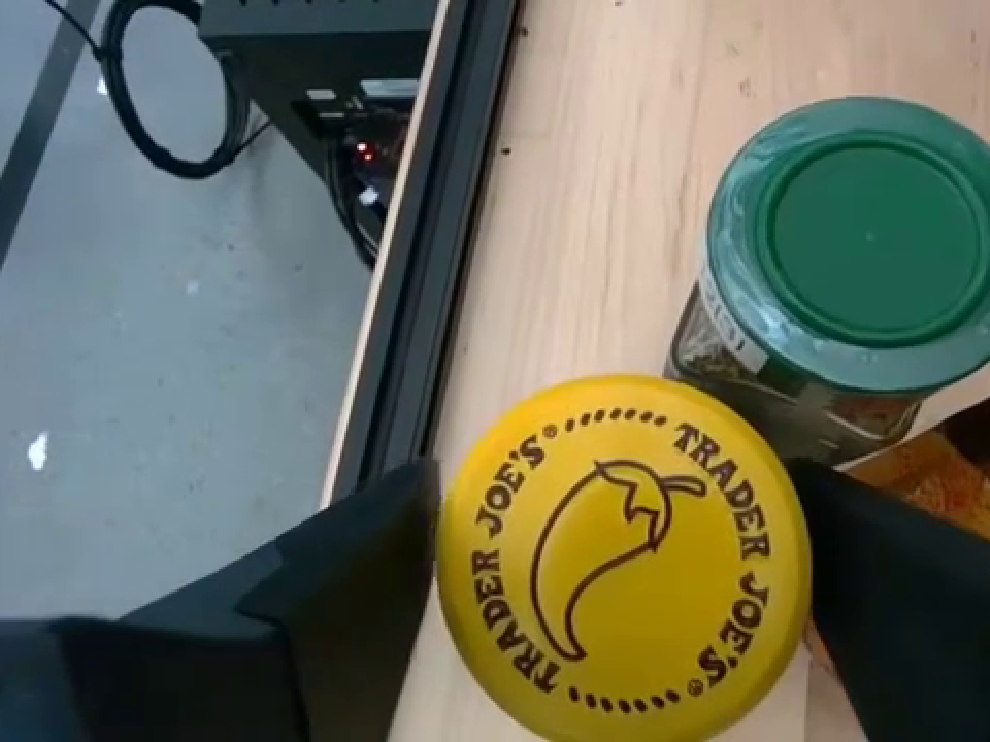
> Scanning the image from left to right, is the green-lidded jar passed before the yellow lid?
no
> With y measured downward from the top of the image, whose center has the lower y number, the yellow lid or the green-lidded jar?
the green-lidded jar
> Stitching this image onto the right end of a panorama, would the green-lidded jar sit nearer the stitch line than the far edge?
no
